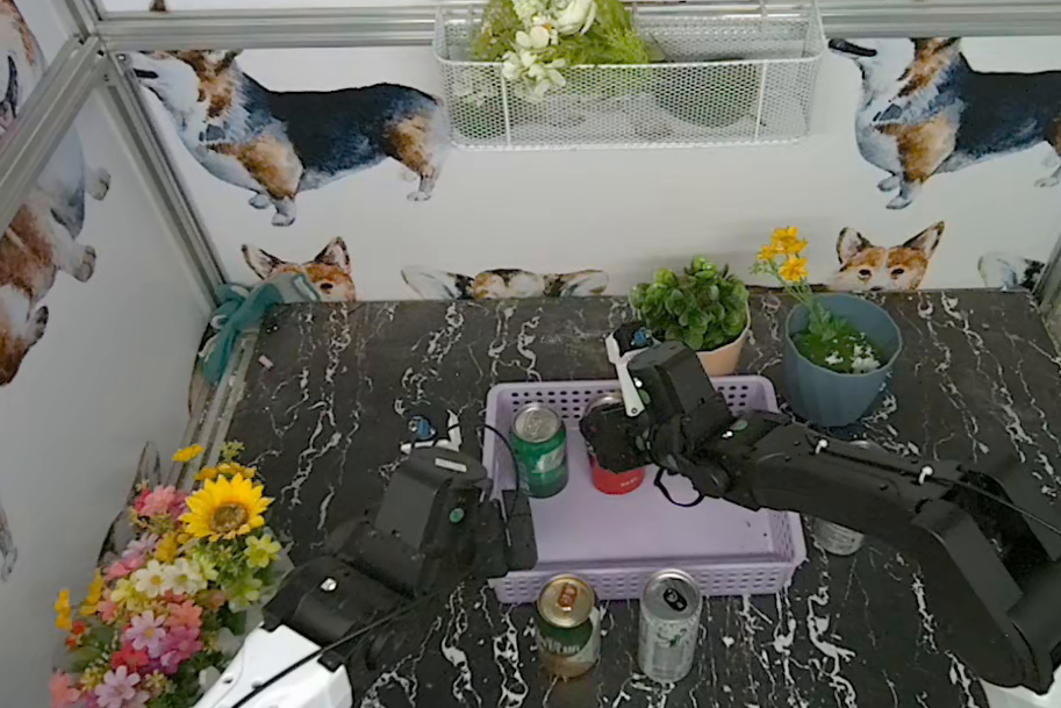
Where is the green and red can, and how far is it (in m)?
(566, 620), 0.824 m
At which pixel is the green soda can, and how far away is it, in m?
(539, 440), 0.958 m
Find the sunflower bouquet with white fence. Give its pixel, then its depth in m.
(192, 572), 0.779 m
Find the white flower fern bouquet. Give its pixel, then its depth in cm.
(556, 15), 79.6 cm
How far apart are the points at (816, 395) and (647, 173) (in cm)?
35.7
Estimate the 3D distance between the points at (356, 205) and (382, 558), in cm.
67.7
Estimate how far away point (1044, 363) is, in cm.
117.1
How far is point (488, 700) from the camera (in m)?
0.880
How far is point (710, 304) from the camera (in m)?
1.039
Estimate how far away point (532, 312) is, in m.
1.239
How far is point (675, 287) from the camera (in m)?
1.038
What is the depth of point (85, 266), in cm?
93.2
